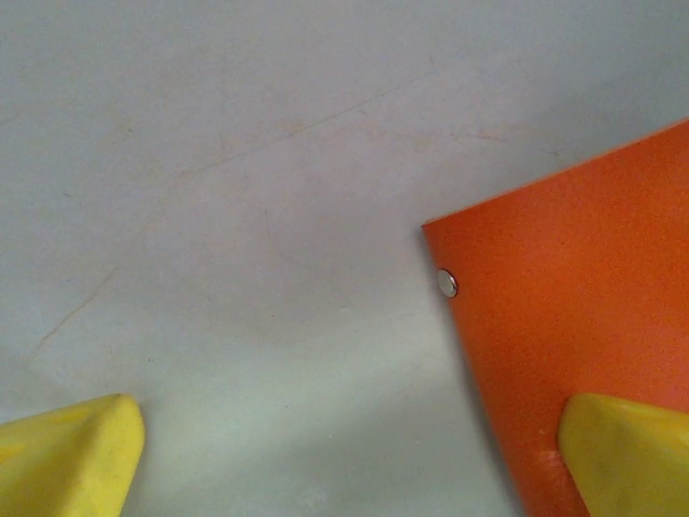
1. What side-to-side motion aligns the claw with the holder @ (581, 323)? (in cm)
4.8cm to the right.
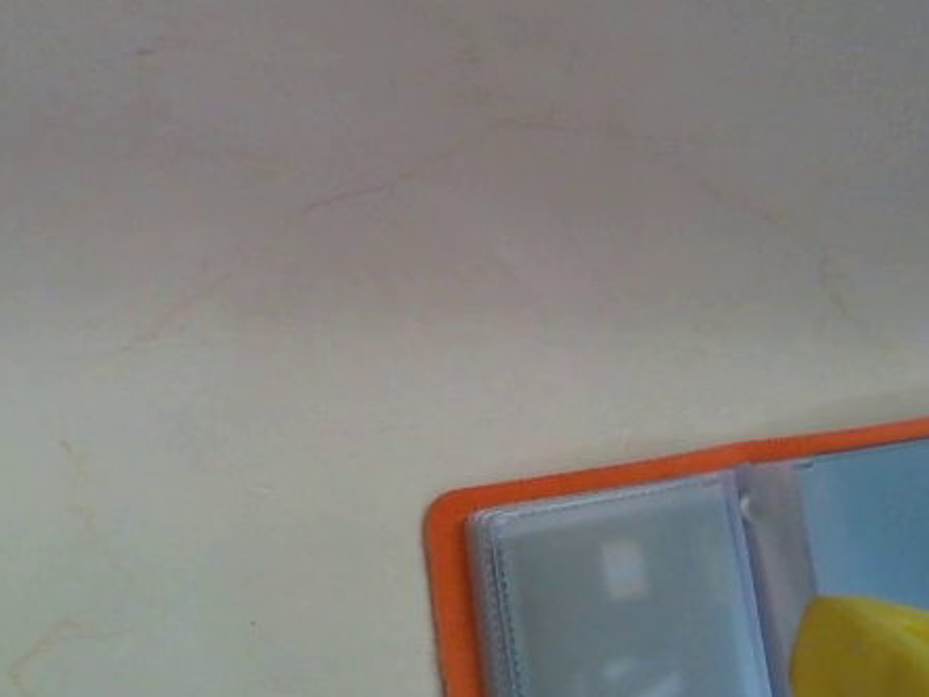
2. What side-to-side motion aligns the claw with the card marked VIP @ (637, 693)? (in cm)
5.1cm to the right.
